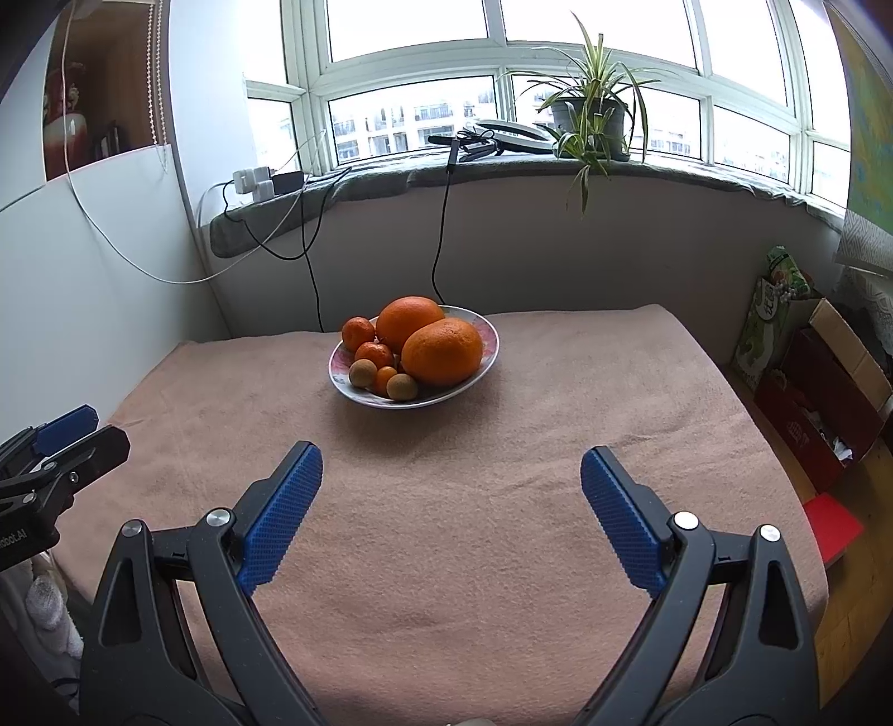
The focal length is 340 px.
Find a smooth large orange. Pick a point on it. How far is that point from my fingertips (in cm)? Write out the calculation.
Where the fingertips would meet: pixel (452, 447), depth ≈ 12.9 cm
Smooth large orange: pixel (441, 354), depth ≈ 28.6 cm
Forward = object depth − fingertip depth = 28.6 − 12.9 = 15.7 cm
Right of the fingertips ≈ -0.7 cm
Down from the fingertips ≈ -3.5 cm
Distance = √(forward² + right² + down²) = √(15.7² + (-0.7)² + (-3.5)²) = 16.1 cm
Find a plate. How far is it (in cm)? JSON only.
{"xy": [342, 359], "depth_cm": 36.0}
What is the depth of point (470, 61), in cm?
87.7
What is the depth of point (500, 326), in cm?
42.5
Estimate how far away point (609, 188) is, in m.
0.466
